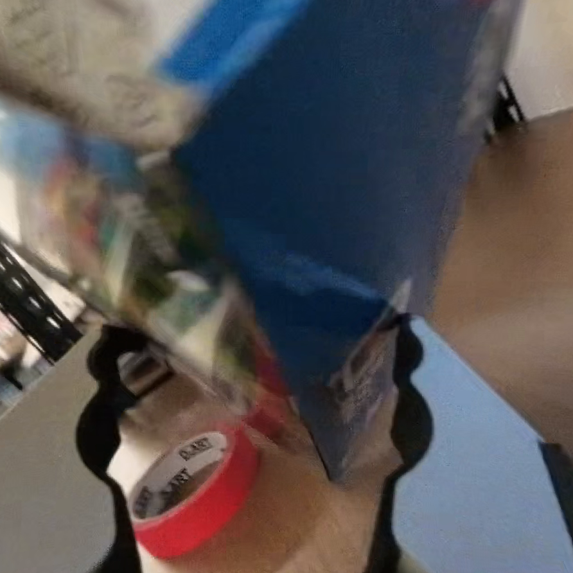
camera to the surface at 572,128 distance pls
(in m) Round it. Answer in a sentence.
I'd estimate 0.54 m.
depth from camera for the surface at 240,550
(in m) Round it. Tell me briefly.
Somewhere near 0.26 m.
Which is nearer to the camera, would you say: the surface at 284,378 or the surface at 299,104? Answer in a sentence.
It's the surface at 299,104.
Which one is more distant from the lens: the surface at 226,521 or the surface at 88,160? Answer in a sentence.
The surface at 226,521 is the farther one.
